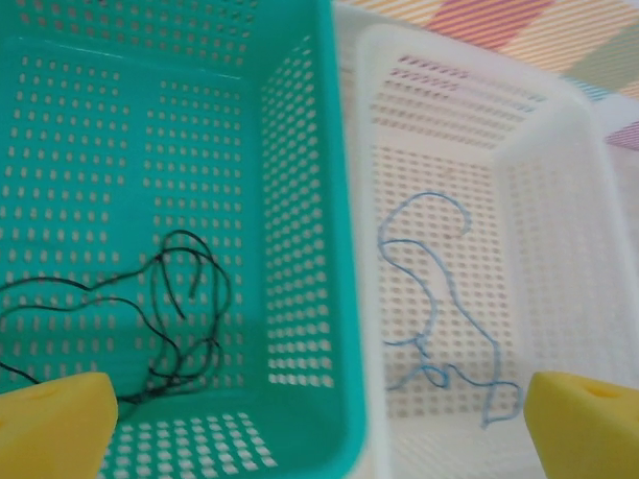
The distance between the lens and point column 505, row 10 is 356 millimeters.
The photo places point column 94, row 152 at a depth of 305 millimeters.
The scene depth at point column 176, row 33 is 327 millimeters.
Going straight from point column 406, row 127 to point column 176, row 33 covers 224 millimeters.
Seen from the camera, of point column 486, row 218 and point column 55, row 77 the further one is point column 486, row 218.
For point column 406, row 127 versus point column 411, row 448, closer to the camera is point column 411, row 448.
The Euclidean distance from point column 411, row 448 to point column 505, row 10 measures 373 millimeters.
